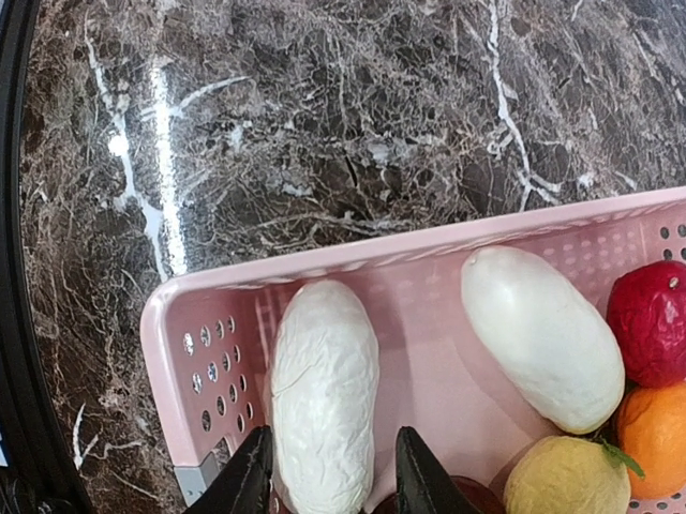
Prompt: On which side should I place a label so it sits over the red ball at [646, 305], right or left?
Response: right

Prompt: Compared with the right side of the image, does the left side show less or more of the red ball at [646, 305]?
Response: less

Prompt: If the basket at [210, 321] is the target, which direction of camera turn would worsen the aim, left or right?
Response: right

